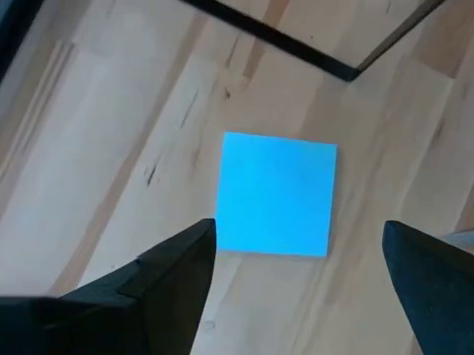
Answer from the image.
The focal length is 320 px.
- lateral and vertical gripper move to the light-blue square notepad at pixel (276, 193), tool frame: left by 1.2 centimetres, down by 2.8 centimetres
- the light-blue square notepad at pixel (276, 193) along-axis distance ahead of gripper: 10.6 centimetres
